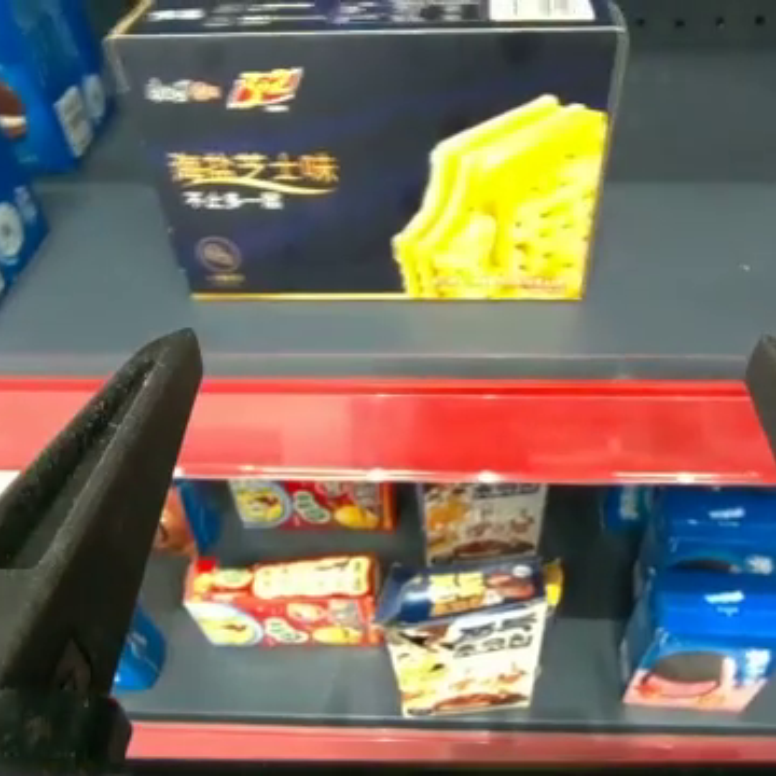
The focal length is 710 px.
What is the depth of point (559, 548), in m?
0.672
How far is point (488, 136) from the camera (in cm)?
23.4
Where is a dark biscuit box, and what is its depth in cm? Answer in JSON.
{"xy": [373, 141], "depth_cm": 23.8}
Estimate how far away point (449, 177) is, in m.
0.245
